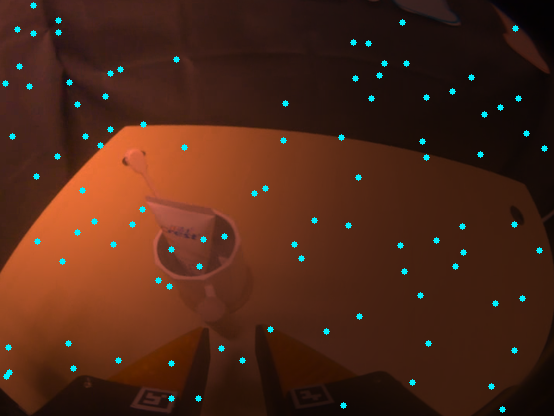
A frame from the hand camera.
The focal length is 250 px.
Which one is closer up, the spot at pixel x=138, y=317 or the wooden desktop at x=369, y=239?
the spot at pixel x=138, y=317
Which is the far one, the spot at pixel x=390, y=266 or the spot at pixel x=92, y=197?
The spot at pixel x=92, y=197 is further.
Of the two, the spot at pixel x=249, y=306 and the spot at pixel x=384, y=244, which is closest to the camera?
The spot at pixel x=249, y=306 sits closer.
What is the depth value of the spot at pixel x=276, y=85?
Close to 528 millimeters.
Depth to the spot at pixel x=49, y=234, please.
Roughly 332 millimeters from the viewpoint.
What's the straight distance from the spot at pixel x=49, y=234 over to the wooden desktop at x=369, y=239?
Roughly 578 millimeters in a straight line.
